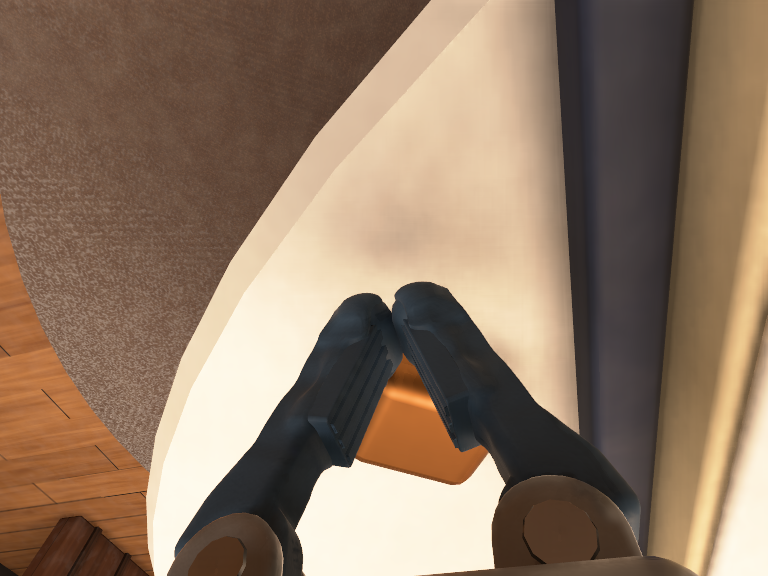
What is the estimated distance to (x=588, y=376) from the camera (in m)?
0.145

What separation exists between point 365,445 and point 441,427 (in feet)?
0.094

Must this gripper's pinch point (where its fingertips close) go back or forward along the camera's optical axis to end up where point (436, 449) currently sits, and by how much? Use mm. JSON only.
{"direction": "forward", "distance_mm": 33}

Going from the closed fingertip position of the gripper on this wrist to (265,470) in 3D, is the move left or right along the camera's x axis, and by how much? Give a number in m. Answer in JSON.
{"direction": "left", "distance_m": 0.026}

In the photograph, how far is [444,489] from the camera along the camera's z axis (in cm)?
21.4

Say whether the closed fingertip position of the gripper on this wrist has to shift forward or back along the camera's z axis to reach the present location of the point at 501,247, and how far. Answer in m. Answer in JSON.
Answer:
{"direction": "forward", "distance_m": 0.019}

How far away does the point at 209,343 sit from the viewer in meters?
0.178

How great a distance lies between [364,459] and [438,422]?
0.034 m

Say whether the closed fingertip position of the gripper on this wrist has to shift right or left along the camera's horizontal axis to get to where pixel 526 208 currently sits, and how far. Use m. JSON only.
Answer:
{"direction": "right", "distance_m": 0.040}

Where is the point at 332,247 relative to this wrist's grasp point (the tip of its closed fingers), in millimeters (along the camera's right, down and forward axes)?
(-21, -22, 24)

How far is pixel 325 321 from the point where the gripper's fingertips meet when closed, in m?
0.047

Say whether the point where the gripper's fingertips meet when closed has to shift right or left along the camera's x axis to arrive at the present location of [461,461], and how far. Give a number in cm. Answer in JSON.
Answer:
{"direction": "right", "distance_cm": 2.4}

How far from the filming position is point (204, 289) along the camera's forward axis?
1.056m

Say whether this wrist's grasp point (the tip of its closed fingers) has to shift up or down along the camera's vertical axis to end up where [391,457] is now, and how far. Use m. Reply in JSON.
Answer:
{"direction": "down", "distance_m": 0.053}

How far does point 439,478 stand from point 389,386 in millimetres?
49

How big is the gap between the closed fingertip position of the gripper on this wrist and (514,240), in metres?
0.048

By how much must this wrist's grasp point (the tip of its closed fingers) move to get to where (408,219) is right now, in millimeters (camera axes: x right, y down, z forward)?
(4, -30, 16)

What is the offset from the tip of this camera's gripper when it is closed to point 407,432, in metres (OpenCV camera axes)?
(0.004, 0.041, 0.029)

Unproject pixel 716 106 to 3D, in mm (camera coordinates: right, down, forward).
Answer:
(66, -36, 87)

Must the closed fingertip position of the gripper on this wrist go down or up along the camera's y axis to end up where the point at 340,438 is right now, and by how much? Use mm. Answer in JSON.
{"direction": "down", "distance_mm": 23}
